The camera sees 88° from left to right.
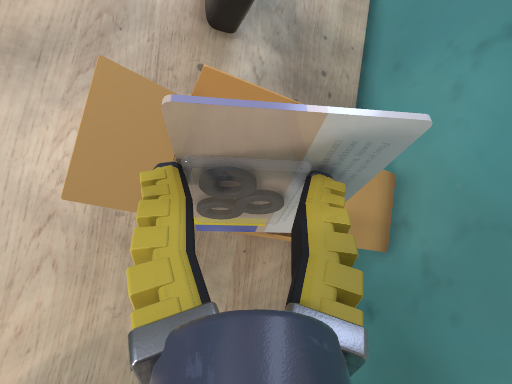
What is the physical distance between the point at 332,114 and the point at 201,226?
149 mm

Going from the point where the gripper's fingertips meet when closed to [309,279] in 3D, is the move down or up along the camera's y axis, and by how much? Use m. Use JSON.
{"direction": "down", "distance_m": 0.022}

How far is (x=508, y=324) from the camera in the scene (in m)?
0.261

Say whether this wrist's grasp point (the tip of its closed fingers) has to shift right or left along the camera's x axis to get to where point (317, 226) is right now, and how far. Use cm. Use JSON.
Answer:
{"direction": "right", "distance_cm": 2.8}

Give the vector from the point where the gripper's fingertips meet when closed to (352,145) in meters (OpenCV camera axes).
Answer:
(0.046, -0.025, -0.010)

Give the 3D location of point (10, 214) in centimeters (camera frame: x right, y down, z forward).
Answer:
(-28.4, 2.6, 30.6)

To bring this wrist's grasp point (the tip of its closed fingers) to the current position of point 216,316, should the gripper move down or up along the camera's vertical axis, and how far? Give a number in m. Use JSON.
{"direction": "down", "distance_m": 0.023}

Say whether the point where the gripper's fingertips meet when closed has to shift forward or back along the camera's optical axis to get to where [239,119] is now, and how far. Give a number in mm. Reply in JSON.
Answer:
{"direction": "back", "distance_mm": 27}

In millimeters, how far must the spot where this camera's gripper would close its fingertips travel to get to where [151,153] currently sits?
168

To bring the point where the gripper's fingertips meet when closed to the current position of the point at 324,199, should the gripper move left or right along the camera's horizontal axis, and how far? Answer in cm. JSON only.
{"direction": "right", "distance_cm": 3.4}

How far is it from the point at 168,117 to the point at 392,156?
0.320 ft

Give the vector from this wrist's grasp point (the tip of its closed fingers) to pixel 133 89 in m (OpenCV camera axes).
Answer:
(-0.106, -0.098, 0.117)

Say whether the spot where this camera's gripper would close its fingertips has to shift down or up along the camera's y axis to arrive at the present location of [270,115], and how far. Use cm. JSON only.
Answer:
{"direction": "up", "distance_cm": 3.2}

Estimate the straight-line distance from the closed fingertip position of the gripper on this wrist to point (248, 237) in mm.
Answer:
308

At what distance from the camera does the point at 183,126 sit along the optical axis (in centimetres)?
9.9

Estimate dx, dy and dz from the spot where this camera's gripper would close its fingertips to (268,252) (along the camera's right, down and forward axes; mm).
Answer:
(26, 95, 314)

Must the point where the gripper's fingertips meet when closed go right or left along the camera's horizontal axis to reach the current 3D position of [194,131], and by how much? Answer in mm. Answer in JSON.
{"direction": "left", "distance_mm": 19}

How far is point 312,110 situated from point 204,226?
0.146 metres

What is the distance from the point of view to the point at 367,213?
382 millimetres

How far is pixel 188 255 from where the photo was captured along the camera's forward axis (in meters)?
0.086
